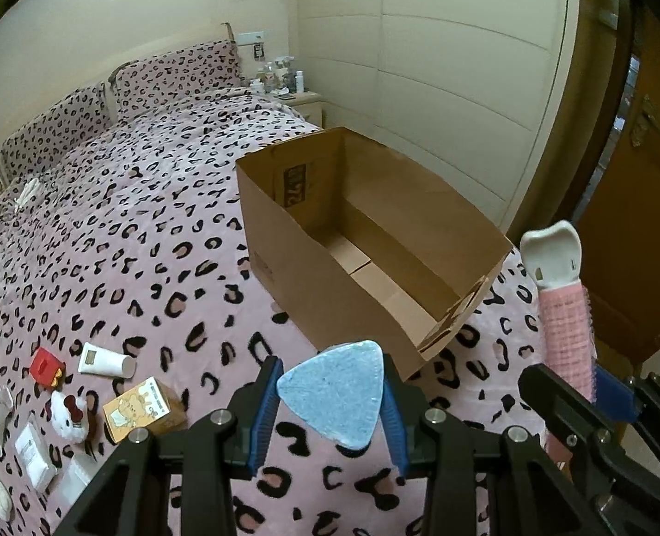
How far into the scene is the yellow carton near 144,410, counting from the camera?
Maybe 21.2 centimeters.

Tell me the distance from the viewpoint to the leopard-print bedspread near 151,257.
Depth: 40.1 centimeters.

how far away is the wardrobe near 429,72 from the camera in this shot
That's 88.2 centimeters.

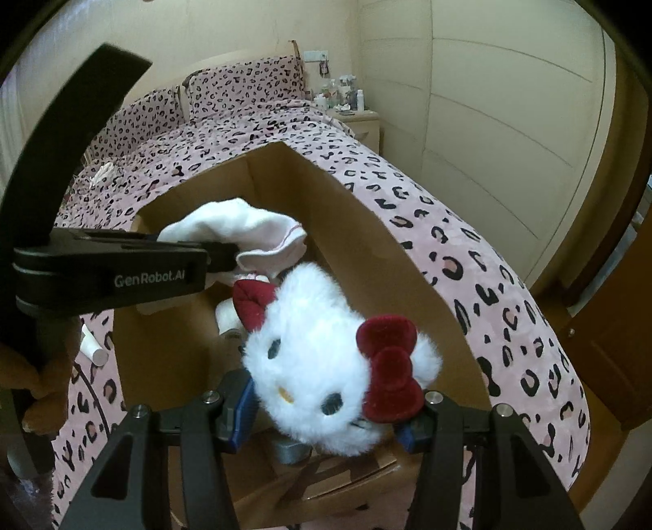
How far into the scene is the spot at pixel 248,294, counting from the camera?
Maybe 13.1 centimeters.

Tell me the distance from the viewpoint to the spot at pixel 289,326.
Depth: 8.6 centimeters.

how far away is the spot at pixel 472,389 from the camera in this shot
That's 9.0 centimeters.

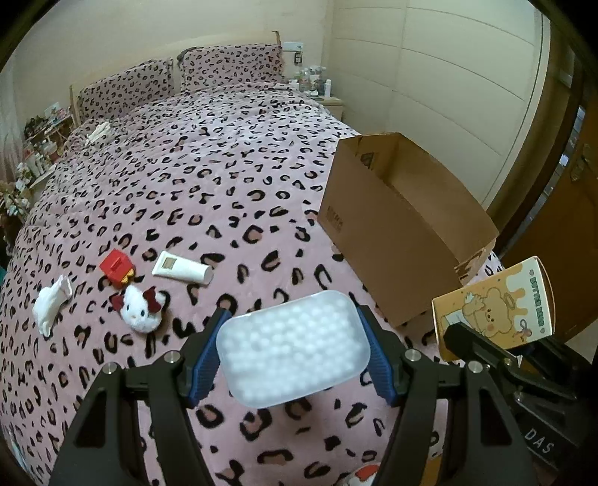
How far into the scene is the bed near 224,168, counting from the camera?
Maybe 52.7 centimeters.

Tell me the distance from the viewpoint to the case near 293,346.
Depth: 8.6 centimeters.

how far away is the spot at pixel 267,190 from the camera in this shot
That's 46.6 centimeters.

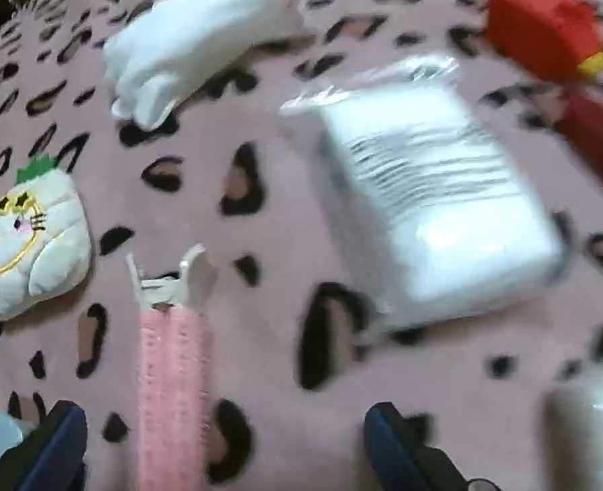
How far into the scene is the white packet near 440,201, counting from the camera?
Maybe 12.5 centimeters.

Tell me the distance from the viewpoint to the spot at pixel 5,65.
Depth: 29.0 centimeters.

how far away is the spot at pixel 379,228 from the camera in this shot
That's 13.2 centimeters.

